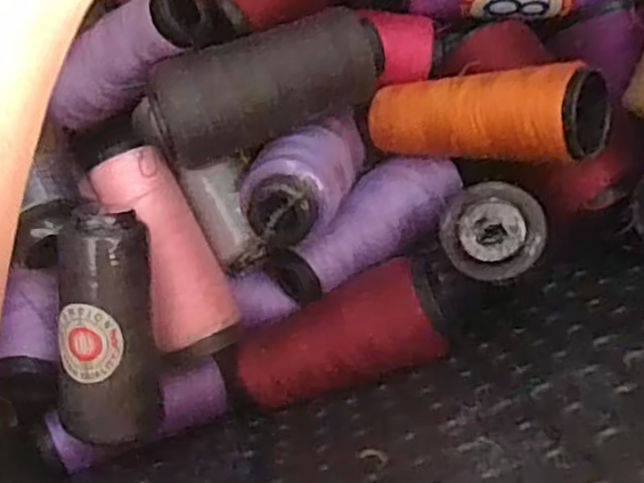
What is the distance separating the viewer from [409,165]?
0.409 meters

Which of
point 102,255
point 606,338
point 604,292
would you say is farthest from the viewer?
point 604,292

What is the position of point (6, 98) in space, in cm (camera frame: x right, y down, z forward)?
(-4.9, -2.2, 11.0)

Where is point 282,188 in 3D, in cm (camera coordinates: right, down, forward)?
(-2.0, -2.4, 33.8)

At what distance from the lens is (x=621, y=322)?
31.8 cm

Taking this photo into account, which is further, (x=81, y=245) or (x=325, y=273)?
(x=325, y=273)

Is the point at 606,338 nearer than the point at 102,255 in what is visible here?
Yes

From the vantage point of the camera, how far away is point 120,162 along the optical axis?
37.5 cm

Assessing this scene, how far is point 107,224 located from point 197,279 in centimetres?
6.3

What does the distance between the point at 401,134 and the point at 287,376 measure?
0.137 meters

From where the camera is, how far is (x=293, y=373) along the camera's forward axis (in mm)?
378

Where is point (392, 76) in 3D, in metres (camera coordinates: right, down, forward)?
(0.035, -0.088, 0.418)

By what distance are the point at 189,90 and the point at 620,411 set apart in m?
0.216

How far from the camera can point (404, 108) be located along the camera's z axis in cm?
39.6

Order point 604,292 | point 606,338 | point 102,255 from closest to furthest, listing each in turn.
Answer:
point 606,338 → point 102,255 → point 604,292

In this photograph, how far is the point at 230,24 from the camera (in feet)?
1.220

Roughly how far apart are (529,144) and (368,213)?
0.085 metres

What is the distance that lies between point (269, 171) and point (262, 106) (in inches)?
1.37

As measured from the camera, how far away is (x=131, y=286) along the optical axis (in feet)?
1.134

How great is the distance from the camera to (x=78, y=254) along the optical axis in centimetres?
33.9

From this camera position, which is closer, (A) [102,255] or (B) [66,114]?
(A) [102,255]

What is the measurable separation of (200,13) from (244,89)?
5.2 centimetres

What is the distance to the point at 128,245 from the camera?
1.120 ft
